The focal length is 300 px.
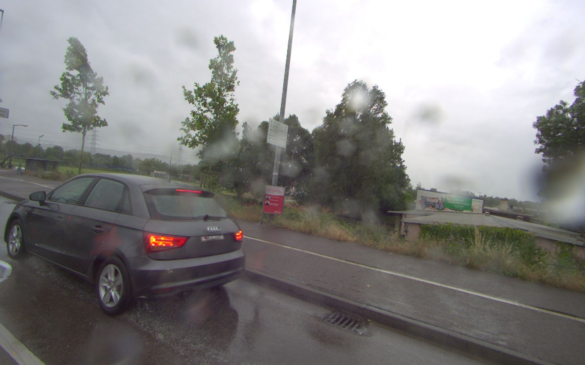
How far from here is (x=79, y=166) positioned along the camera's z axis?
62.1ft

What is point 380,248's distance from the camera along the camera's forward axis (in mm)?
7914

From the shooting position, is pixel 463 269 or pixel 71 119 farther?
pixel 71 119

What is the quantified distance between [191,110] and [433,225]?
575 inches

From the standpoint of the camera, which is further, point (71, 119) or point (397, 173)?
point (397, 173)

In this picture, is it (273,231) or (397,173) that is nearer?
(273,231)

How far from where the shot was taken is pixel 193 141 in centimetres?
1269

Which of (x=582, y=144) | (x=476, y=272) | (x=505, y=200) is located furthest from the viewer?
(x=505, y=200)

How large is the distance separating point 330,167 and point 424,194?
24071mm

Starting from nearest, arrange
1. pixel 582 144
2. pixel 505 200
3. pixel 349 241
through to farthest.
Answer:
1. pixel 349 241
2. pixel 582 144
3. pixel 505 200

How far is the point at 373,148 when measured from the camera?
34.5 m

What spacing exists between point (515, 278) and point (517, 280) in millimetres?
126

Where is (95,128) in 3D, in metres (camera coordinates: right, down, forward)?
(-13.05, -3.95, 19.78)

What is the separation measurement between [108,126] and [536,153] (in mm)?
34981

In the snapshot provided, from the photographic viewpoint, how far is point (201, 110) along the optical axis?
501 inches

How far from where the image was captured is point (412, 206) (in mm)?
55012

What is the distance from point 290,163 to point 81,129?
29163 millimetres

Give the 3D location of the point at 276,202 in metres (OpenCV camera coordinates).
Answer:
(-0.56, 0.36, 9.88)

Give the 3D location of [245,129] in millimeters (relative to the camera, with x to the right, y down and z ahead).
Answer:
(-7683, -9433, 48141)

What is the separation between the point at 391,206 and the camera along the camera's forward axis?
5678 centimetres

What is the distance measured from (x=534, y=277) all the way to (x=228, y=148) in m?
10.9

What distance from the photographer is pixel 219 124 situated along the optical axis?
12.4 metres

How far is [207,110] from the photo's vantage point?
13637 mm
